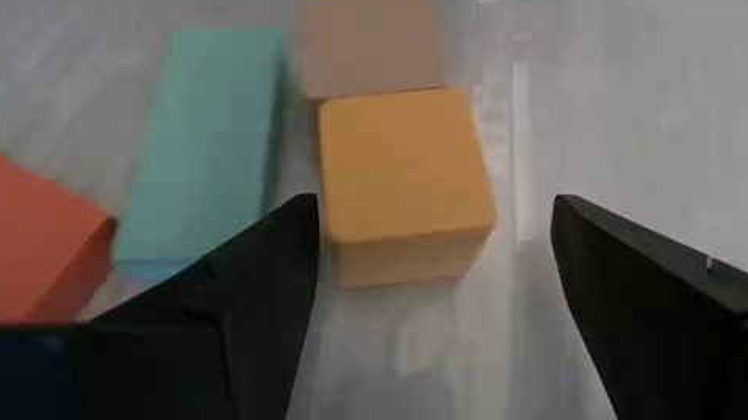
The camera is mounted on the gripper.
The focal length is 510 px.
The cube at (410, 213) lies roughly 0.8 in from the fingertips.
